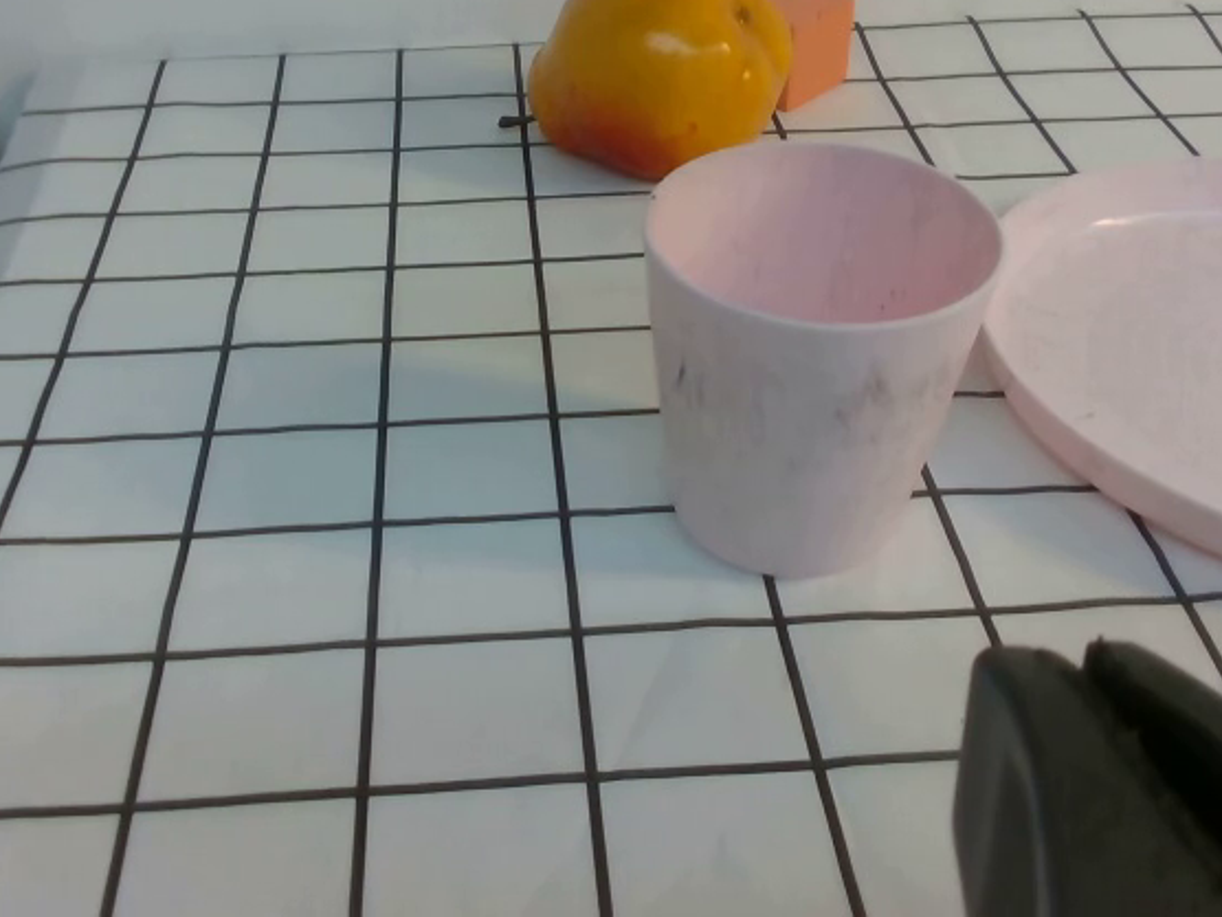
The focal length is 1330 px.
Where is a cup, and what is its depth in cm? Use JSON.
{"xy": [823, 379], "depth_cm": 27.3}
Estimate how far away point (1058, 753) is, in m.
0.09
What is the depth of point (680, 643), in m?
0.31
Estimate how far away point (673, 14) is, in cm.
43.3
